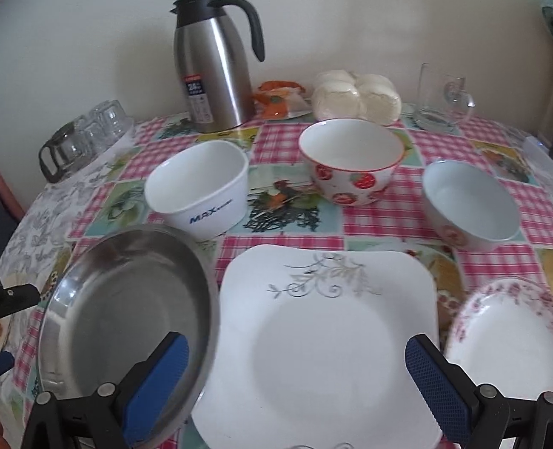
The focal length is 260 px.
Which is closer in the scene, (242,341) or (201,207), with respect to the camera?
(242,341)

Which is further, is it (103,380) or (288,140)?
(288,140)

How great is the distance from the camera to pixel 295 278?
0.707ft

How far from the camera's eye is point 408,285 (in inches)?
7.21

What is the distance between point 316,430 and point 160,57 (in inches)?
28.79

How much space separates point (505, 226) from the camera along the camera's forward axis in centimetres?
18.7

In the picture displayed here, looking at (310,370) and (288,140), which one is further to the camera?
(288,140)

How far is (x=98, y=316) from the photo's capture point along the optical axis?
0.753ft

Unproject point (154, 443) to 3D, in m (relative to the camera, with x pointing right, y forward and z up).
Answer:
(-0.089, 0.117, -0.144)

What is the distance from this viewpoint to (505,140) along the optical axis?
0.363m

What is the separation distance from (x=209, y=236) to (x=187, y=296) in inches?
2.71

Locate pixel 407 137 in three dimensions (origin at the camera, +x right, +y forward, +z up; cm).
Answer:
(20.7, 37.2, 14.8)

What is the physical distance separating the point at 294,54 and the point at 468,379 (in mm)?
602

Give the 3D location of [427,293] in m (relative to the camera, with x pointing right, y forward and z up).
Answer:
(0.116, 0.172, -0.051)

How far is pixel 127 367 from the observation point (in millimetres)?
189

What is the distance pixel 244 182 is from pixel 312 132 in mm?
104

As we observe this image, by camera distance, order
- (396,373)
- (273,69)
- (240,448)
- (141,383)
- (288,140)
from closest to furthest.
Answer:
(141,383) → (240,448) → (396,373) → (288,140) → (273,69)

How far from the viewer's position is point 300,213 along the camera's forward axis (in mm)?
286

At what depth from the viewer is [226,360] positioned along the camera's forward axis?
6.79 inches

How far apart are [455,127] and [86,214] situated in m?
0.687

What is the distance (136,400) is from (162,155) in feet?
1.440

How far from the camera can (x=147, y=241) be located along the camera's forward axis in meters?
0.264

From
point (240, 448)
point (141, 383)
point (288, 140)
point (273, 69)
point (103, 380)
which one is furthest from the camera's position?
point (273, 69)
